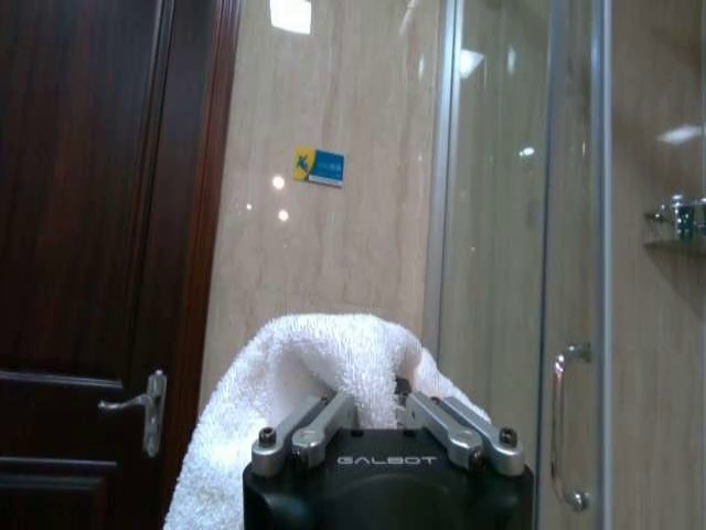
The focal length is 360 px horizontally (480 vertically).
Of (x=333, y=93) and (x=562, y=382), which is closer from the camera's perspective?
(x=562, y=382)

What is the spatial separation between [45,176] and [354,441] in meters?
1.052

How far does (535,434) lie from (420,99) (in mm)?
673

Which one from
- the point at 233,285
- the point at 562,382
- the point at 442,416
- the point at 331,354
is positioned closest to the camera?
the point at 442,416

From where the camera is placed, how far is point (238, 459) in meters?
0.163

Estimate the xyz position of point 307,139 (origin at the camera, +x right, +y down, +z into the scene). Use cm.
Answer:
(-13.5, -24.4, 87.3)

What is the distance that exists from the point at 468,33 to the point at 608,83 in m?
0.531

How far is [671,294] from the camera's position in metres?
1.030

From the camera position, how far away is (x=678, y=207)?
3.330ft

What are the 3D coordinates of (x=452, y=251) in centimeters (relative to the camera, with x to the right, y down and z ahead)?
(22.4, -4.2, 89.7)

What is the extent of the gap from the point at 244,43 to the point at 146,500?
0.844m

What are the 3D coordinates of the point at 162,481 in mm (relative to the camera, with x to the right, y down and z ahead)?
(-423, 329, 749)

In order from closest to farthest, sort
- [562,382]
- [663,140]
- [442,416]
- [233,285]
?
[442,416] < [562,382] < [233,285] < [663,140]

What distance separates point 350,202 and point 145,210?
510mm

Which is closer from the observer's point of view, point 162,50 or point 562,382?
point 562,382

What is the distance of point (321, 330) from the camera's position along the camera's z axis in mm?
188

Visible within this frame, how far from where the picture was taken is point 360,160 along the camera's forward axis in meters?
0.893

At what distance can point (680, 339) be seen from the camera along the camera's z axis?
1.021 m

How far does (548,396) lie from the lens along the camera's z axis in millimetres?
491

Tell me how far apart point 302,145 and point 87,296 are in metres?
0.581

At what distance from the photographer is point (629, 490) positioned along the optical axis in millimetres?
950

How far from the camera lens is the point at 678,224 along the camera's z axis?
1.006m
